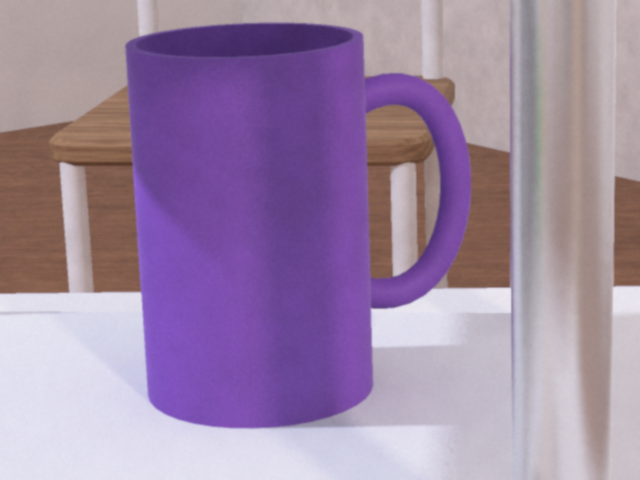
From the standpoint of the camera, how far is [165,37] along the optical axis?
53.6 centimetres

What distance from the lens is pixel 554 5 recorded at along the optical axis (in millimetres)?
341

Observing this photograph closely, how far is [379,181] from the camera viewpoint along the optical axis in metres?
3.686

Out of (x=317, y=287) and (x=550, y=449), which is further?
(x=317, y=287)

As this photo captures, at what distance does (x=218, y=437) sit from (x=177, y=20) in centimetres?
416.5

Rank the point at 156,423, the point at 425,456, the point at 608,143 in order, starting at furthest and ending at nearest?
the point at 156,423 → the point at 425,456 → the point at 608,143

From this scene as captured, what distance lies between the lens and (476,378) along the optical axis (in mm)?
545

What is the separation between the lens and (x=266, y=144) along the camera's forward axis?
0.488 metres

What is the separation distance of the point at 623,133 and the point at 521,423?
331.3cm

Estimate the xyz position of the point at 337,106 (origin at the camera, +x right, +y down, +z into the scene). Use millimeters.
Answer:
(5, -39, 497)

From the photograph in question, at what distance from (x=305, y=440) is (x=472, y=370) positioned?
7.7cm

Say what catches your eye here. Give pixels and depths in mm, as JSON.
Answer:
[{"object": "mug", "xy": [269, 218], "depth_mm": 494}]

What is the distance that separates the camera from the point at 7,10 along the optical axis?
4.303 m

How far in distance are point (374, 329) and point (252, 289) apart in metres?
0.107

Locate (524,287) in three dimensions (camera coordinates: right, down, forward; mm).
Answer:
(43, 10, 361)

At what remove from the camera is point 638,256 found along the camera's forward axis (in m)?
3.053

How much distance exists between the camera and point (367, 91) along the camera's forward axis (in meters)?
0.527

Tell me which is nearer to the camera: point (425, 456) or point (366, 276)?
point (425, 456)
